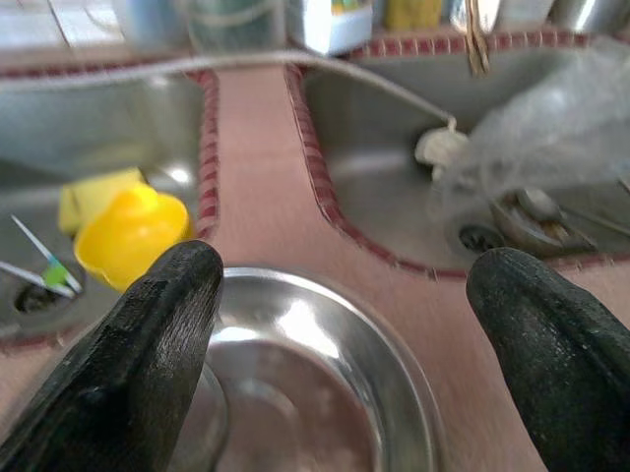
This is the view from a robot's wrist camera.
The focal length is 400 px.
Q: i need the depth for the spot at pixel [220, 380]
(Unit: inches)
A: approx. 6.3 inches
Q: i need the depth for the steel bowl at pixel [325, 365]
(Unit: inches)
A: approx. 6.5 inches
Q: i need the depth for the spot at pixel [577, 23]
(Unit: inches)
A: approx. 18.1 inches
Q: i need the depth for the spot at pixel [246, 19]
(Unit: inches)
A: approx. 14.1 inches
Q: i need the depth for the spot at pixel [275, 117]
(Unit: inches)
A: approx. 12.8 inches
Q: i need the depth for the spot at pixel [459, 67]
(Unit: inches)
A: approx. 18.0 inches
